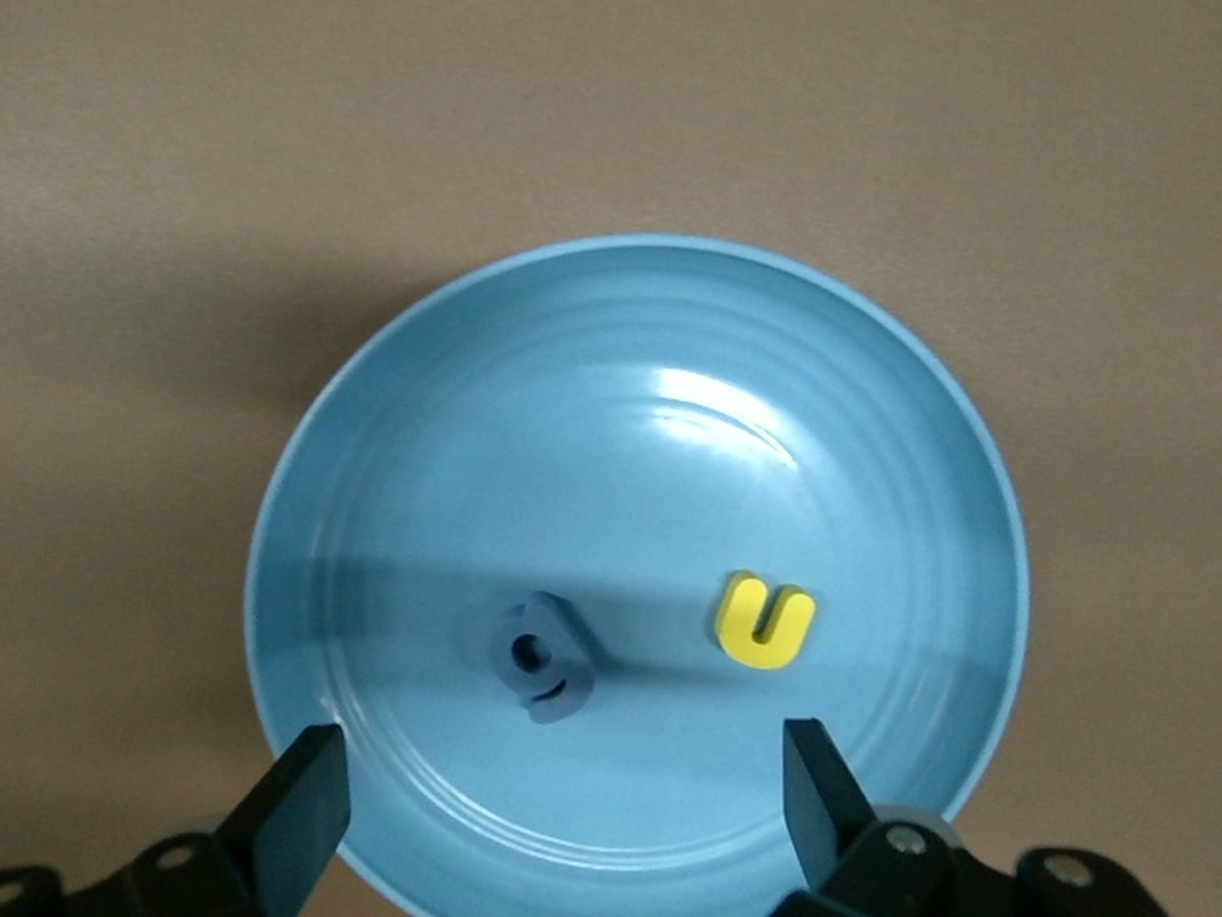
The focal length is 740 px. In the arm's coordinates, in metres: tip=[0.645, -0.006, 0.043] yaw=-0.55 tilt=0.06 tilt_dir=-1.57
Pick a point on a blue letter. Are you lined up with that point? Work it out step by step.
Blue letter: at (539, 658)
Spot straight below the gripper: (569, 661)
Offset right in the picture ~ -0.008 m
Offset up in the picture ~ -0.002 m
Picture right, in the arm's axes = (cos(yaw), sin(yaw)) = (cos(-0.55), sin(-0.55)) = (0.853, -0.523)
Picture up, in the arm's axes = (-sin(yaw), cos(yaw)) = (0.523, 0.853)
Move = offset right * picture right + offset up * picture up = -0.008 * (0.853, -0.523) + (-0.002) * (0.523, 0.853) = (-0.008, 0.002) m
New position = tip + move = (0.645, -0.006) + (-0.008, 0.002) = (0.637, -0.004) m
Distance to move = sqrt((-0.008)**2 + 0.002**2) = 0.008 m
Lined up (within 0.02 m)? 0.008 < 0.02, so yes
